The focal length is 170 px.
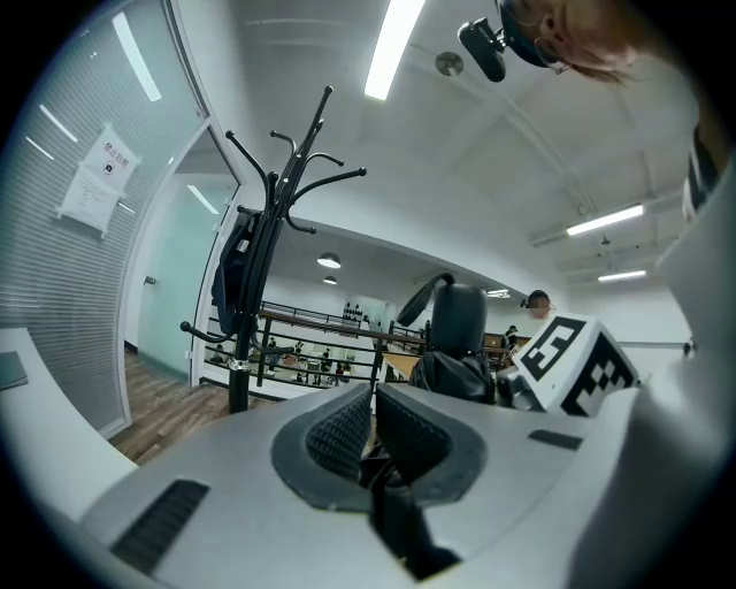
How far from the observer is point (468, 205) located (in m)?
2.504

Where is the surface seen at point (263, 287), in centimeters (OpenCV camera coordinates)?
(-24.5, -1.9, 36.4)

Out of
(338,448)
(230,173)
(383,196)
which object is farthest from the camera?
(383,196)

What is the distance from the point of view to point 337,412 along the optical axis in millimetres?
69

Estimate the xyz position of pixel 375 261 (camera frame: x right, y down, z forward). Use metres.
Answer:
(0.133, -0.758, 3.862)

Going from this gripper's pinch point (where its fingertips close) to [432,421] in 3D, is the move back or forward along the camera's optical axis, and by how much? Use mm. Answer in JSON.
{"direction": "back", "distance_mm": 52}

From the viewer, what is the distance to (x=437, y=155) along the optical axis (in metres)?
2.091

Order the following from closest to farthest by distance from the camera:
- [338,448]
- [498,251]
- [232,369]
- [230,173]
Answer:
[338,448]
[232,369]
[230,173]
[498,251]

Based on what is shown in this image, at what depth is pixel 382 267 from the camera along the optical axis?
396.7 centimetres

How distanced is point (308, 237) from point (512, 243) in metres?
4.125

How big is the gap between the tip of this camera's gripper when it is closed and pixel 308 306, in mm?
4394

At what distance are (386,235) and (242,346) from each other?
2052mm

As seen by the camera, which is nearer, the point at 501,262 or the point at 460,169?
the point at 460,169

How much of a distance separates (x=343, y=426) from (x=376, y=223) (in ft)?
7.341

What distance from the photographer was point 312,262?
3691 mm

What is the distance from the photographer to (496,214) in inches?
106.11

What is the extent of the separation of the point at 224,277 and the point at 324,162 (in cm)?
232.1

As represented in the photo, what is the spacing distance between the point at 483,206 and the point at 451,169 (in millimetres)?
928

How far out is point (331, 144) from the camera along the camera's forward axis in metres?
1.908

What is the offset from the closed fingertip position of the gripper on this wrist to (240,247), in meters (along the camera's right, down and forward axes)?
(-0.326, -0.171, 0.253)

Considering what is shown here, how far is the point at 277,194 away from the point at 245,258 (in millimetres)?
176

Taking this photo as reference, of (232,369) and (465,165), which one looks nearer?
(232,369)

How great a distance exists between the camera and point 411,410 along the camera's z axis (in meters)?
0.070

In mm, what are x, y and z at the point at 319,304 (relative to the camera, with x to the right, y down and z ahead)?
(-1279, 233, 4276)

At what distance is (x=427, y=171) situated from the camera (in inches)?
89.87

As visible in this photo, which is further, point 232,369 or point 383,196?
point 383,196

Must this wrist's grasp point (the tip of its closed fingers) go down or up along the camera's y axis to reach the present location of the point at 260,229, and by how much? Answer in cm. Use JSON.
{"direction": "up", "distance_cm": 21.0}
